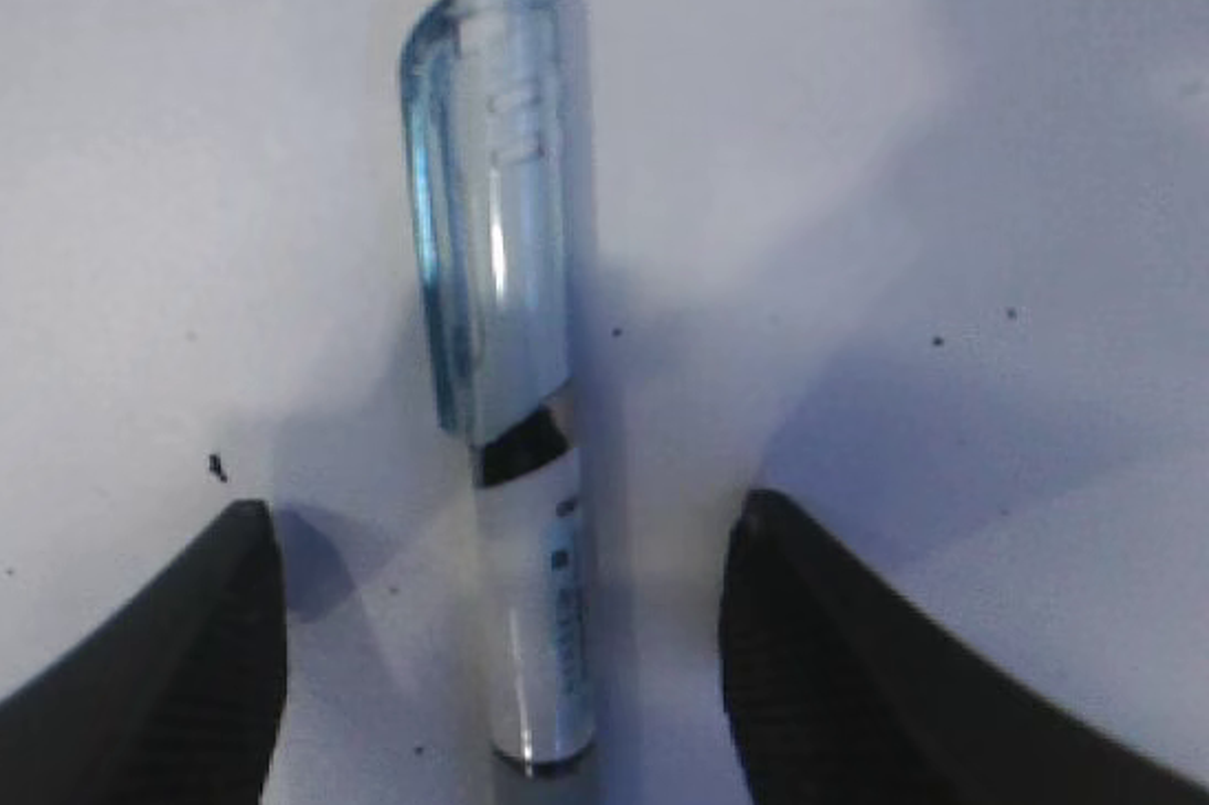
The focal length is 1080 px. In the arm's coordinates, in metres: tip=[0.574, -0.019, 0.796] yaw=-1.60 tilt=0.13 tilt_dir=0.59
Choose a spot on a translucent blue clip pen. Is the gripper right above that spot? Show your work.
Translucent blue clip pen: pixel (508, 320)
Spot straight below the gripper: (497, 527)
Gap right in the picture ≈ 0.001 m
Gap up in the picture ≈ 0.026 m
Picture right, in the arm's axes = (cos(yaw), sin(yaw)) = (cos(-1.60), sin(-1.60)) = (-0.029, -1.000)
Picture up, in the arm's axes = (-sin(yaw), cos(yaw)) = (1.000, -0.029)
Move = gap right · picture right + gap up · picture up = 0.001 · (-0.029, -1.000) + 0.026 · (1.000, -0.029) = (0.026, -0.002) m
Target = tip + move = (0.574, -0.019) + (0.026, -0.002) = (0.600, -0.021) m
Distance to move = √(0.026² + (-0.002)²) = 0.026 m
Lined up (within 0.02 m)? 0.026 ≥ 0.02, so no
